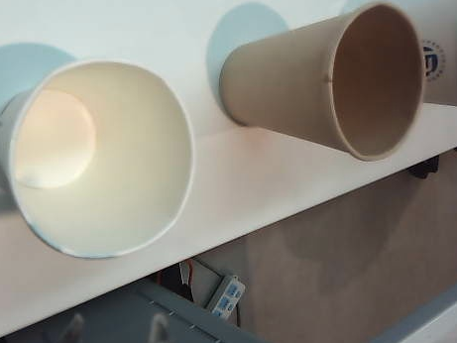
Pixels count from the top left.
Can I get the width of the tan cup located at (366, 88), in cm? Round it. about 7 cm
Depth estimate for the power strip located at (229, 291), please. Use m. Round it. about 1.28 m
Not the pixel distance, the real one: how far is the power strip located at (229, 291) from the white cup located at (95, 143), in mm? about 1118 mm
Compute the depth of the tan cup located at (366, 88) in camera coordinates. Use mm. about 261 mm
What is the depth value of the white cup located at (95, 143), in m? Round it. about 0.25 m
